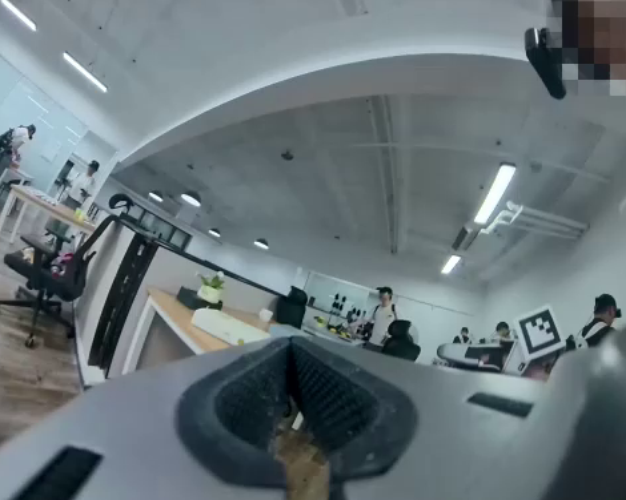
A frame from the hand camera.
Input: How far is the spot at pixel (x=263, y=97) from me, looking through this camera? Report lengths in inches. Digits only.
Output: 44.9
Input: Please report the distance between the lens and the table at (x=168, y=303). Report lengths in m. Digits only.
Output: 0.817
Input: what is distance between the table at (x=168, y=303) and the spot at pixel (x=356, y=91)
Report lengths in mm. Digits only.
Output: 1513
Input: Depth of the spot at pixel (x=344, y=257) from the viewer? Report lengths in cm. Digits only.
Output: 639.8
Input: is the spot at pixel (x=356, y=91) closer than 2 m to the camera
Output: yes
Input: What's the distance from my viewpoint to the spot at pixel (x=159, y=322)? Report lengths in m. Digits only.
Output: 0.933
